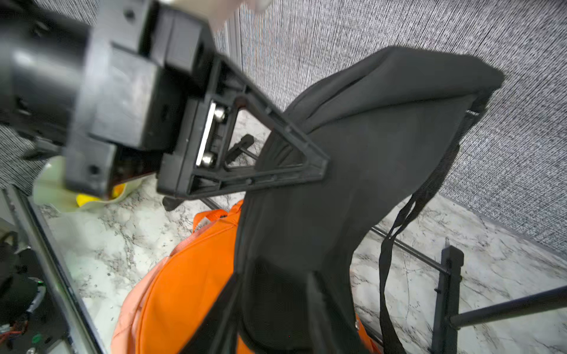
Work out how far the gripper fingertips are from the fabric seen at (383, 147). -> 9 centimetres
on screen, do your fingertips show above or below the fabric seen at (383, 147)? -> below
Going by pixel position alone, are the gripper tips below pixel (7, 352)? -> no
